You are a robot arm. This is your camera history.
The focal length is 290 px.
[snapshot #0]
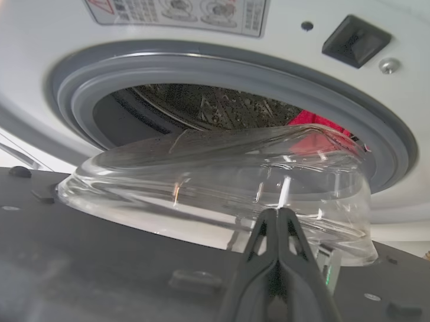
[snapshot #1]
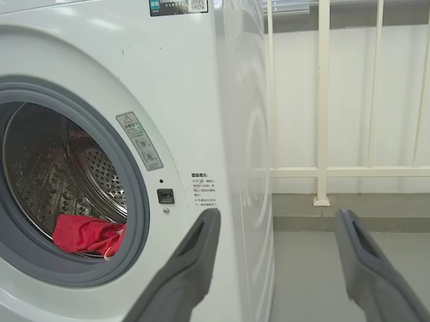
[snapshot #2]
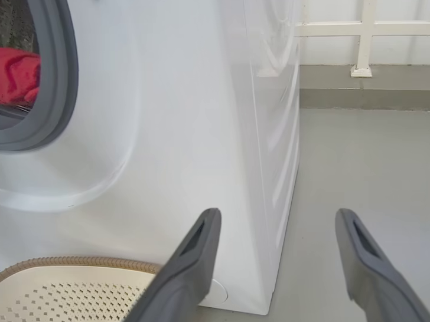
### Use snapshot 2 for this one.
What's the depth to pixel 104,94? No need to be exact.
11 inches

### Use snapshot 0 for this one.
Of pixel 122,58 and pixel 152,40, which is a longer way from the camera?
Pixel 122,58

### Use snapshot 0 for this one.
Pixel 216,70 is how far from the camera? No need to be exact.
7 inches

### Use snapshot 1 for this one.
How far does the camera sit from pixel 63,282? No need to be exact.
21 inches

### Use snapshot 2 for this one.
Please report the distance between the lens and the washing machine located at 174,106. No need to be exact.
10 inches

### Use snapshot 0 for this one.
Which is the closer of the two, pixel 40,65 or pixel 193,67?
Pixel 193,67

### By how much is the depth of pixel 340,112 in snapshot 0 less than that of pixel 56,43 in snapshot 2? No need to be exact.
4 inches

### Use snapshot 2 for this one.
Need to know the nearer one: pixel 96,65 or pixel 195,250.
Pixel 195,250

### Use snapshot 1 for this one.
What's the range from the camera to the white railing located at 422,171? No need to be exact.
45 inches

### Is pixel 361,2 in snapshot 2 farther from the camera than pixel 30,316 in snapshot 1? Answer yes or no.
Yes

